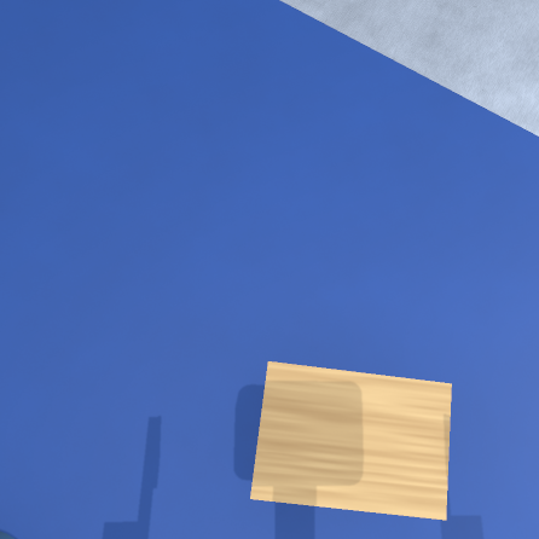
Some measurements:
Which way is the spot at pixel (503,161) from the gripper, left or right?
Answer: right
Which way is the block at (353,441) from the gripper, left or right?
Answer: right
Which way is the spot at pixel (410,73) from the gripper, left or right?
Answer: right
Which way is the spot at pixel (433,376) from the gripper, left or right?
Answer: right
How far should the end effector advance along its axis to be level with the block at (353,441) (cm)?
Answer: 10.1 centimetres
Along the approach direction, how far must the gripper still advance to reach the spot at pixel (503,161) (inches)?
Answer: 8.6 inches
